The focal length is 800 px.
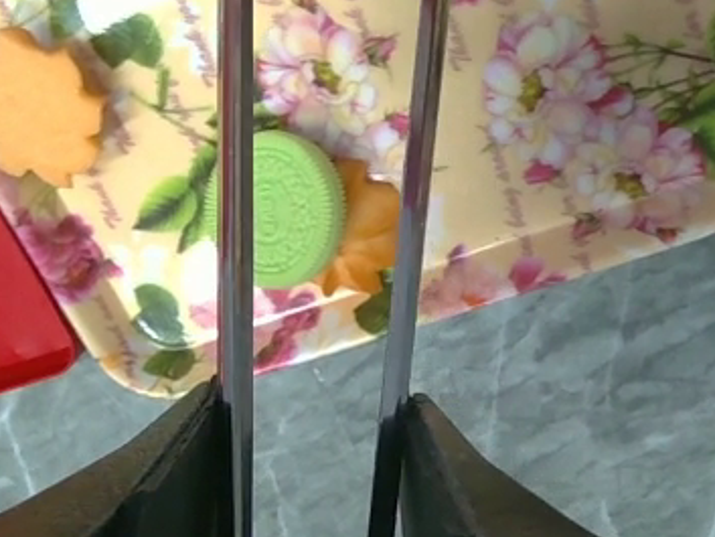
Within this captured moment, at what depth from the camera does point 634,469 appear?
0.26 metres

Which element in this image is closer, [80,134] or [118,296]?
[80,134]

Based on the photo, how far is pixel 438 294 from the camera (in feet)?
0.77

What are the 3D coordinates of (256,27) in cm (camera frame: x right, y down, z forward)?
(-2.8, -6.6, 22.0)

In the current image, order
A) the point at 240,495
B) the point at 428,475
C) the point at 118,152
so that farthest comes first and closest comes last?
the point at 118,152
the point at 240,495
the point at 428,475

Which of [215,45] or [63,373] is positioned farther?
[63,373]

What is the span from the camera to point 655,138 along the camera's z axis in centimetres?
21.6

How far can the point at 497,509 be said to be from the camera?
8.8 cm

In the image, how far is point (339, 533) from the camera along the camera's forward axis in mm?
294

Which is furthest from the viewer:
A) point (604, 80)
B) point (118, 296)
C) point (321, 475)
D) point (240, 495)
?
point (321, 475)

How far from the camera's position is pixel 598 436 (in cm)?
26.0

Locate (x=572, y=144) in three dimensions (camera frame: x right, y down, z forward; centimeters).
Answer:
(5.9, -3.4, 22.1)

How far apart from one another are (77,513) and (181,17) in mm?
169

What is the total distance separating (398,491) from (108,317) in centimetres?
16.4

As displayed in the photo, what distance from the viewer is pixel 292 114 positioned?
0.749 feet

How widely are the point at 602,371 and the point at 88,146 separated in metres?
0.17

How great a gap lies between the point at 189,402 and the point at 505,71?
5.13 inches

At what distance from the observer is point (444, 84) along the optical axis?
218mm

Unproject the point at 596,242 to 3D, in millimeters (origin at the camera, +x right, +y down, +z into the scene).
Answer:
(66, -7, 222)

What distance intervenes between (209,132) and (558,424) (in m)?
0.14

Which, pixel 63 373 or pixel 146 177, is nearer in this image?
pixel 146 177

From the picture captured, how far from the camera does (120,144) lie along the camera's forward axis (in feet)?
0.79

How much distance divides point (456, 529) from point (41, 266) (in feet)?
0.66
